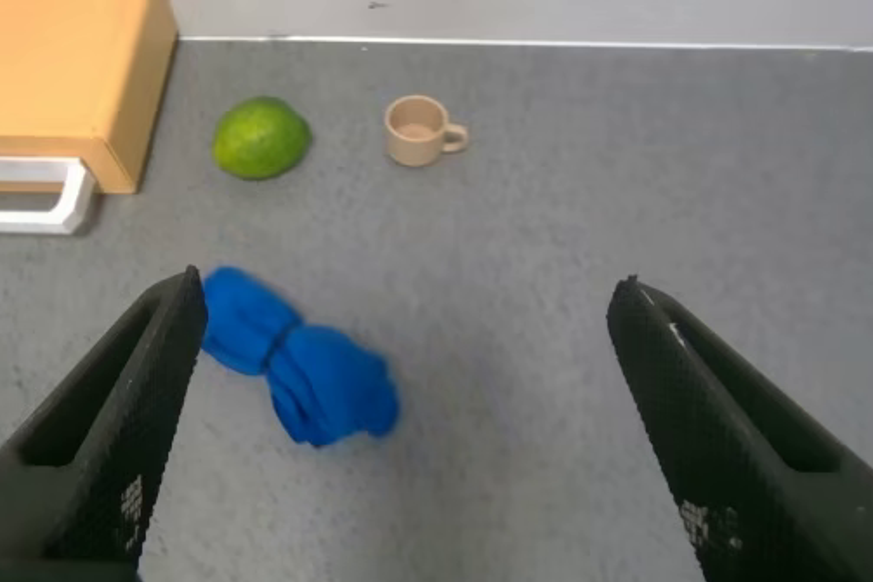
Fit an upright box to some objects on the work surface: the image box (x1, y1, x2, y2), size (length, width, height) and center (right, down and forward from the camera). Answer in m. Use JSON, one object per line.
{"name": "blue cloth", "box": [203, 268, 399, 446], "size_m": [0.166, 0.072, 0.051], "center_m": [-0.105, 0.054, 0.399]}
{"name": "green lime", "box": [213, 97, 312, 179], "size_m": [0.082, 0.053, 0.056], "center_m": [-0.151, -0.124, 0.483]}
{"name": "small beige cup", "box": [385, 96, 469, 167], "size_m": [0.071, 0.048, 0.040], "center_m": [-0.009, -0.139, 0.515]}

